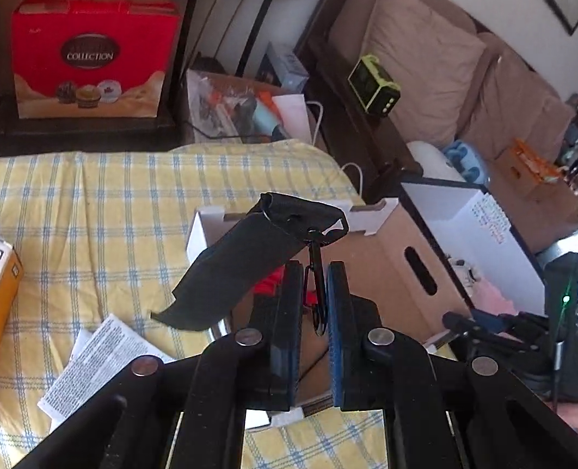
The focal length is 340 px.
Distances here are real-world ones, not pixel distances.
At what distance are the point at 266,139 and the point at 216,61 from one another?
415 mm

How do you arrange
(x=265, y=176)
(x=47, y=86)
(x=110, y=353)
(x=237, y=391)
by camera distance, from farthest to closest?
(x=47, y=86) → (x=265, y=176) → (x=110, y=353) → (x=237, y=391)

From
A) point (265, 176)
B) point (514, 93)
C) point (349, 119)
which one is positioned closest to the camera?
point (265, 176)

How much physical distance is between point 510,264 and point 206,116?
69.4cm

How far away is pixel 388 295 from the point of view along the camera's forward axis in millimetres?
379

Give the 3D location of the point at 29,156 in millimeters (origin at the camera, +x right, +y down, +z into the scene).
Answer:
(-293, -73, 286)

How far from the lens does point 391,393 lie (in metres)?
0.066

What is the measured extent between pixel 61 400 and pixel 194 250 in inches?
7.01

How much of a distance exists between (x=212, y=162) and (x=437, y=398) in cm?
37.5

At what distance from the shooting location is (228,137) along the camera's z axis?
26.68 inches

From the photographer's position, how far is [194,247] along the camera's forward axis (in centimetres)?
29.6

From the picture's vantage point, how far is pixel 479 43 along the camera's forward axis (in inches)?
38.51

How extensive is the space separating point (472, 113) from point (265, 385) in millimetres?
1500

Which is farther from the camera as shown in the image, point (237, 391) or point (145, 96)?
point (145, 96)

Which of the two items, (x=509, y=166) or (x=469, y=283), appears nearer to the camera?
(x=469, y=283)

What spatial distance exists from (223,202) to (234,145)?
4.85 inches

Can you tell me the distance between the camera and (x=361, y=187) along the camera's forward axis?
24.67 inches

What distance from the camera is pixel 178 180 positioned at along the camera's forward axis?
362 millimetres

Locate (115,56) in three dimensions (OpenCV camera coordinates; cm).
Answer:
(-33.2, -31.4, 50.0)

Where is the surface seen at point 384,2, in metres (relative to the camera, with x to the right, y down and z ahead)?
(0.278, -0.681, 0.793)

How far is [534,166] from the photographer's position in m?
1.240

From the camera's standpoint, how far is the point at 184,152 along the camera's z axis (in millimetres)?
384

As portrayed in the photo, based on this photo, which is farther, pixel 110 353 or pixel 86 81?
pixel 86 81
